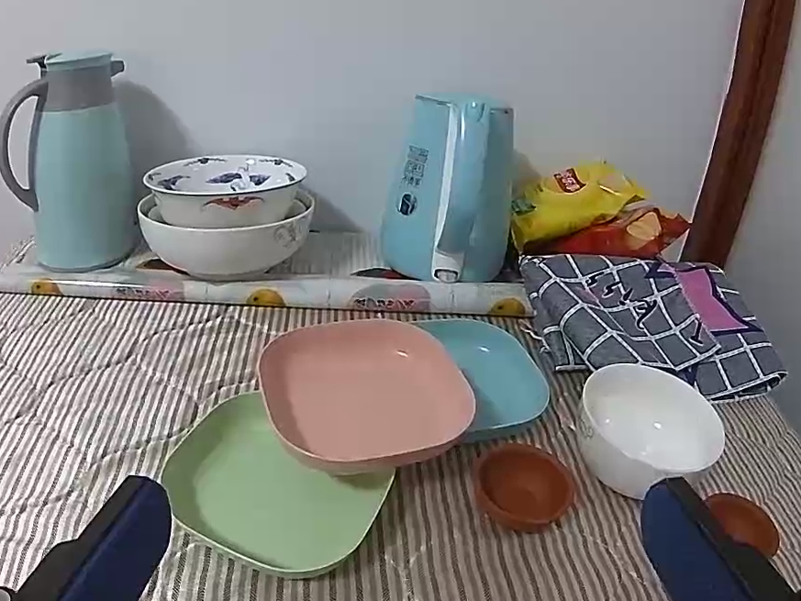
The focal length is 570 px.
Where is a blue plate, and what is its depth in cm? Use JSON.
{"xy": [495, 376], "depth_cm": 48.9}
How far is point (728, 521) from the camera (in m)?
0.359
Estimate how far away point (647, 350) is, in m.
0.497
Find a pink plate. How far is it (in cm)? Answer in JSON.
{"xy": [367, 395], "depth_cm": 41.1}
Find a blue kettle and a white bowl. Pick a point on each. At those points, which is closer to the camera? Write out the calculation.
Blue kettle: pixel (450, 186), depth ≈ 54.6 cm
White bowl: pixel (651, 427), depth ≈ 43.3 cm
Comparison: 43.3 < 54.6
Closer: white bowl
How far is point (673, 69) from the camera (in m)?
0.663
